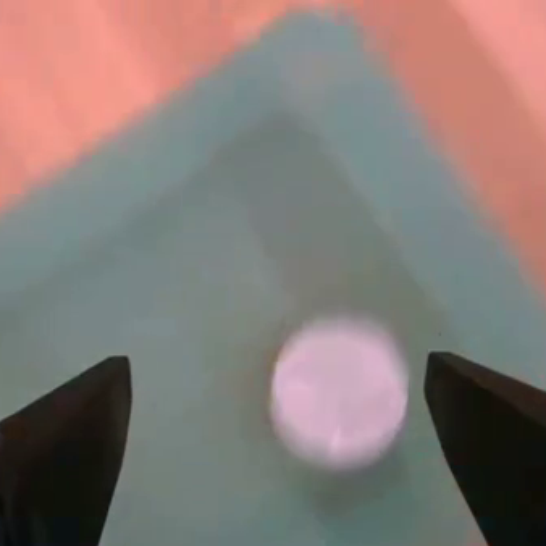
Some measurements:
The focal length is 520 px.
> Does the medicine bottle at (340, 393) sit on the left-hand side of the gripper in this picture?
No.
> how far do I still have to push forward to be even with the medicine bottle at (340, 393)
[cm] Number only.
5.6
